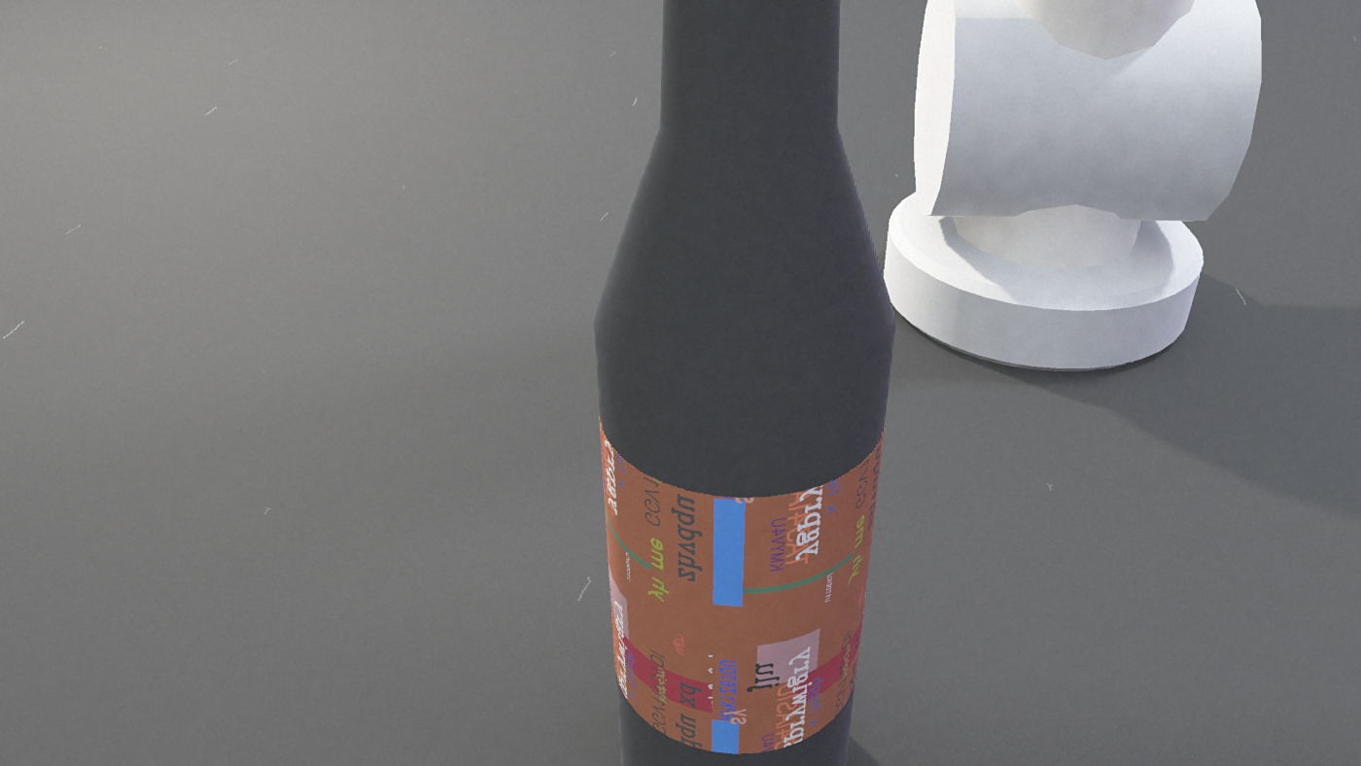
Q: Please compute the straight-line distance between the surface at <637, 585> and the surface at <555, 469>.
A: 17.1 centimetres
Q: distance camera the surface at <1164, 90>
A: 40.2 centimetres
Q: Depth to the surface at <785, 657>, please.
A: 23.5 centimetres
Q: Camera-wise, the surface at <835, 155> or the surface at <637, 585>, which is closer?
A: the surface at <835, 155>
